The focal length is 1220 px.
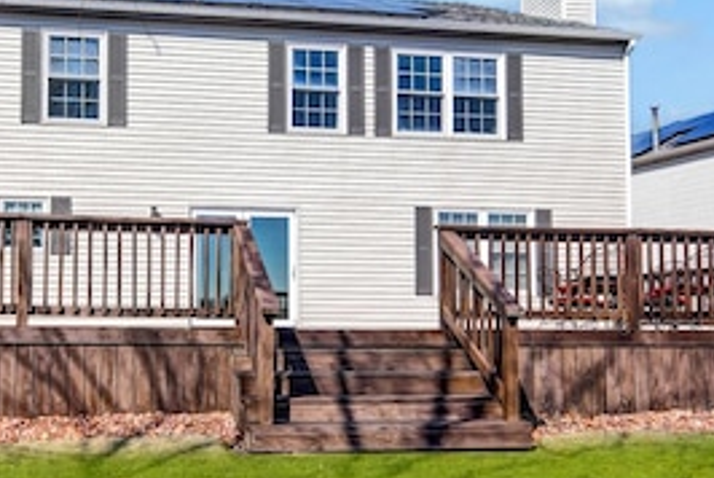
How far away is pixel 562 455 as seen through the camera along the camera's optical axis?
30.3 ft

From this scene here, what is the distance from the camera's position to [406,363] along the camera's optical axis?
11073mm

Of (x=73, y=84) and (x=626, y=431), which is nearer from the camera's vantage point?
(x=626, y=431)

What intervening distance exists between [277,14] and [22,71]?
3489 mm

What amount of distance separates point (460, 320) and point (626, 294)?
1.55 m

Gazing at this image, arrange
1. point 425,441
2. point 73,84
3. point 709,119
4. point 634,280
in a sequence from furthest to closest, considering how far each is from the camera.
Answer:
point 709,119, point 73,84, point 634,280, point 425,441

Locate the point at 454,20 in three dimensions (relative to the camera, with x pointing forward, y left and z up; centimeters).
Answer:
(1730, -140, 314)

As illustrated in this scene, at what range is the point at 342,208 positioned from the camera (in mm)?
16852

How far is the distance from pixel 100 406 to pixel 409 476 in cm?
331

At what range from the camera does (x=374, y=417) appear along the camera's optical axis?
981cm

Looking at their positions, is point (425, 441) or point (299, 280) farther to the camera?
point (299, 280)

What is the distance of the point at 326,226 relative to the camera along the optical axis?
16.8m

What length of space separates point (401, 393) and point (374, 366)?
49cm

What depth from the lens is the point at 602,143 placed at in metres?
17.8

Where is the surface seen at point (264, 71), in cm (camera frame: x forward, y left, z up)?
(1673, 128, 233)

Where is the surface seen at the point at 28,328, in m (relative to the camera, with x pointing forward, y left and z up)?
(10.49, 2.83, -0.77)

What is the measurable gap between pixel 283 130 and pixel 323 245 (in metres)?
1.69

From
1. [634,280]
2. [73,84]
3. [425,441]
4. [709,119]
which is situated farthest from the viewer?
[709,119]

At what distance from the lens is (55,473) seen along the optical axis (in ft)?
26.8

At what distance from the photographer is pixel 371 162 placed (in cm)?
1693

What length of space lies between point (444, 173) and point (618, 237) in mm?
6040

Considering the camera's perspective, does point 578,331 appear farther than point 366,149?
No

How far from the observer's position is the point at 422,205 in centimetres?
1706
